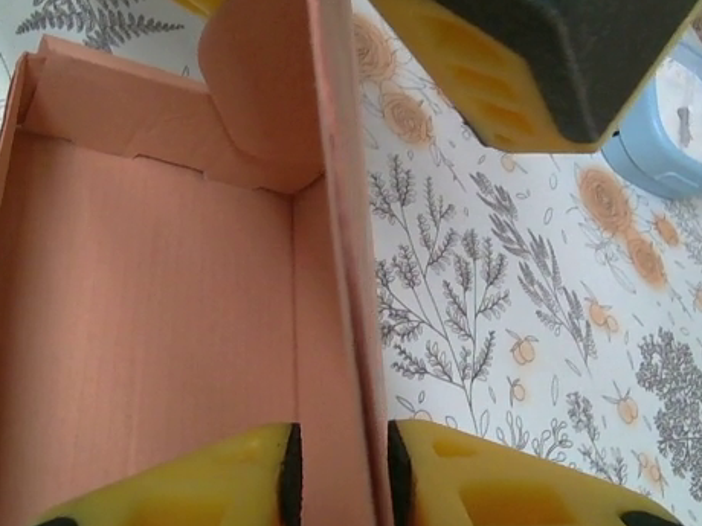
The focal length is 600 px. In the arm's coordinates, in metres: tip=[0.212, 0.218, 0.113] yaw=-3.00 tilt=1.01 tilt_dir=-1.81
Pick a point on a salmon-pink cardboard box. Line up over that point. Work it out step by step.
Salmon-pink cardboard box: at (168, 298)
Spot straight below the gripper: (165, 483)
Error right in the picture ≈ -0.005 m
Error up in the picture ≈ 0.054 m
Picture right, in the arm's axes = (cos(yaw), sin(yaw)) = (cos(-3.00), sin(-3.00)) = (-0.990, -0.141)
Picture up, in the arm's axes = (-sin(yaw), cos(yaw)) = (0.141, -0.990)
Move = error right * picture right + error up * picture up = -0.005 * (-0.990, -0.141) + 0.054 * (0.141, -0.990) = (0.013, -0.053) m
New position = tip + move = (0.212, 0.218) + (0.013, -0.053) = (0.225, 0.165) m
Distance to move = sqrt(0.013^2 + (-0.053)^2) = 0.055 m
Already lined up (within 0.02 m)? 0.055 >= 0.02, so no
